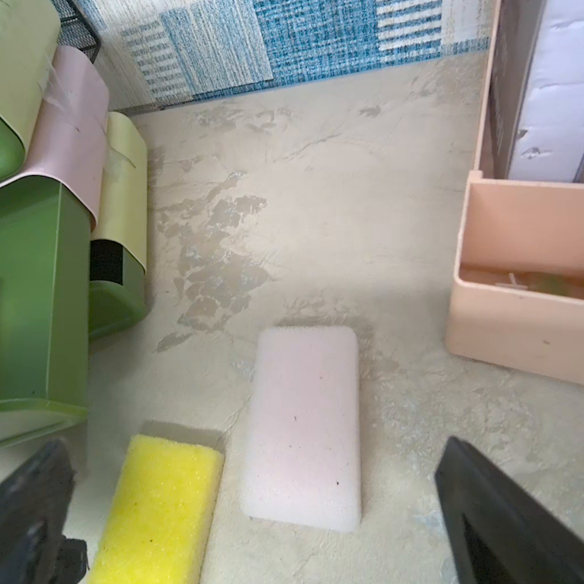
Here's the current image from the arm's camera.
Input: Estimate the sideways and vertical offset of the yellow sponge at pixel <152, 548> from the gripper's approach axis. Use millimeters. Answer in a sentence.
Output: The in-plane displacement from the gripper axis to the yellow sponge at pixel <152, 548> amounts to 67 millimeters to the left and 174 millimeters down.
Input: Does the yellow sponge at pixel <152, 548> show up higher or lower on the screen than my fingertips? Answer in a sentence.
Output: The yellow sponge at pixel <152, 548> is lower in the picture.
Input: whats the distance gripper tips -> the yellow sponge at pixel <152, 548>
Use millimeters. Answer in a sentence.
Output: The yellow sponge at pixel <152, 548> is located 201 millimeters from the end effector's fingertips.
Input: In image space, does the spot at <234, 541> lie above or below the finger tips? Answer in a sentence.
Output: The spot at <234, 541> appears below the finger tips in the picture.
